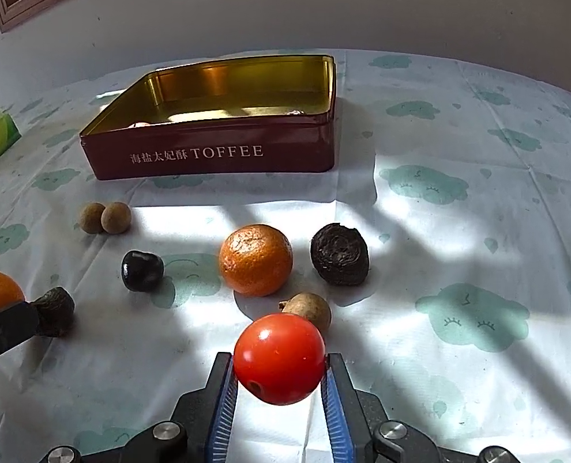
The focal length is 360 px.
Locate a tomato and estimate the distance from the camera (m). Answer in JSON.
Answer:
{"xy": [279, 359], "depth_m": 0.103}

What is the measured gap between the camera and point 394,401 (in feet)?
0.487

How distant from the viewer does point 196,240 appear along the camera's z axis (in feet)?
0.791

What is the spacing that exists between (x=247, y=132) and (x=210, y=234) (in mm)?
85

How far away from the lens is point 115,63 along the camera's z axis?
0.738 metres

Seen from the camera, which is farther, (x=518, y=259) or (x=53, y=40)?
(x=53, y=40)

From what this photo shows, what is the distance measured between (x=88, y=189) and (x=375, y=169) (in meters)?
0.266

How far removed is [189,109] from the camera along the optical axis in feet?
1.345

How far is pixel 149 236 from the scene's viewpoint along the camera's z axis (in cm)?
24.9

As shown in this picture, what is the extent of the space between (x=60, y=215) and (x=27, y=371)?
0.162 metres

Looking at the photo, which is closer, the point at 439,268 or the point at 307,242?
the point at 439,268

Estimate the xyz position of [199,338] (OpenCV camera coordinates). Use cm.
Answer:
(-4.7, 5.8, 18.4)

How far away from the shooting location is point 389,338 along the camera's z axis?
0.174 metres

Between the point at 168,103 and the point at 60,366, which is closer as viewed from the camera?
the point at 60,366

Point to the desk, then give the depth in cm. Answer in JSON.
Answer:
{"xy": [540, 239], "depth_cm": 21.5}

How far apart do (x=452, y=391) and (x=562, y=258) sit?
0.472 feet

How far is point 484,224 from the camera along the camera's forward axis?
9.03 inches

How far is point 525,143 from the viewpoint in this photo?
0.315 meters

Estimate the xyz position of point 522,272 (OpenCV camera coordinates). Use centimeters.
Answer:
(15.6, 2.2, 19.6)
